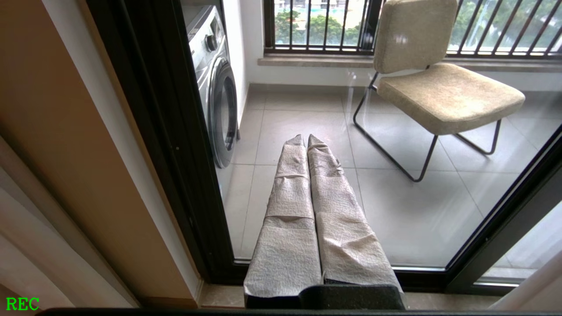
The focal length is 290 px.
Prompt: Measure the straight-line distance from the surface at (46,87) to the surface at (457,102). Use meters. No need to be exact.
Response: 1.5 metres

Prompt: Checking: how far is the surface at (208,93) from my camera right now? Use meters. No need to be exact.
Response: 0.9 metres

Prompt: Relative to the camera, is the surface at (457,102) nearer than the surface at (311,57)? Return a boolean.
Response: true

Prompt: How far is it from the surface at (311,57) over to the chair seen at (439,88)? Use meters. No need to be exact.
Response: 0.8 metres

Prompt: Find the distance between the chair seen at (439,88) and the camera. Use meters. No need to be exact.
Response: 1.4 metres

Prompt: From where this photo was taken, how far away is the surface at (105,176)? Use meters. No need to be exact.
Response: 0.6 metres

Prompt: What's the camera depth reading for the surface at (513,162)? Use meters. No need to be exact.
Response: 1.5 metres

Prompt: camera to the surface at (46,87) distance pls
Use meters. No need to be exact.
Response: 0.4 metres

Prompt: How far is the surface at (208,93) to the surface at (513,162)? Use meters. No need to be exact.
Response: 1.6 metres

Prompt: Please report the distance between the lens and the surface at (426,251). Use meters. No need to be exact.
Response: 1.2 metres

